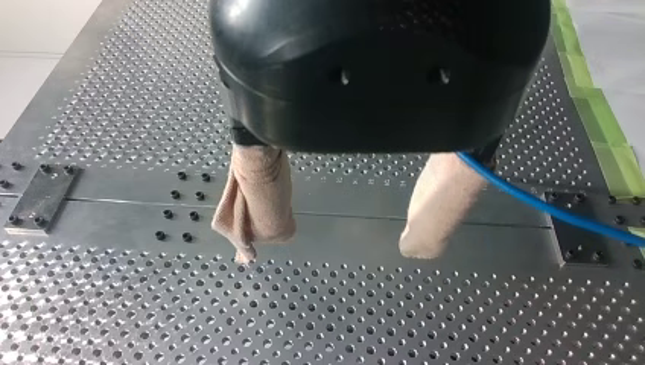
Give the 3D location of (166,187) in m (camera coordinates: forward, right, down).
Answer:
(0.569, -0.198, -0.011)

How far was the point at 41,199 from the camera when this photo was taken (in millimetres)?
550

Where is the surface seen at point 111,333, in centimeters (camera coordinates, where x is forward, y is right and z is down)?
(45.3, -21.1, 13.4)

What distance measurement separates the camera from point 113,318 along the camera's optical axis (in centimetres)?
46.3

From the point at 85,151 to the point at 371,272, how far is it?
0.405 m

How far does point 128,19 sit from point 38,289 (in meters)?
0.517

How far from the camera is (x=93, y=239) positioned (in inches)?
20.52

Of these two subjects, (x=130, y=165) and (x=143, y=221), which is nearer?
(x=143, y=221)

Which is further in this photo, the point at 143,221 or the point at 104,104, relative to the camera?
the point at 104,104

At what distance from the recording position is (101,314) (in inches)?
18.33

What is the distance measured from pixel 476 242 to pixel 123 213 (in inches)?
16.11

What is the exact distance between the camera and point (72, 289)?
482 mm

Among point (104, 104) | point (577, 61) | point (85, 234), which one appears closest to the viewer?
point (85, 234)

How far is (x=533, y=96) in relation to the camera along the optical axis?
68.3cm

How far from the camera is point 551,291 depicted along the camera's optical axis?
0.486 meters

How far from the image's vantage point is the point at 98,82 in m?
0.695

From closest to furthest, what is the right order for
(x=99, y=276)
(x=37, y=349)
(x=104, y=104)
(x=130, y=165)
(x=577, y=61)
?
1. (x=37, y=349)
2. (x=99, y=276)
3. (x=130, y=165)
4. (x=104, y=104)
5. (x=577, y=61)

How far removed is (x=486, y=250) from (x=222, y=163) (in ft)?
1.110

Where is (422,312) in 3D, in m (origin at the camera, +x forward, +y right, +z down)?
(0.469, 0.096, 0.117)

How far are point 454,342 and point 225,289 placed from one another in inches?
9.29

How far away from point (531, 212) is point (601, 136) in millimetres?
184

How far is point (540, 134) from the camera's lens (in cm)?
63.4

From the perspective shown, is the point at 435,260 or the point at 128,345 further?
the point at 435,260
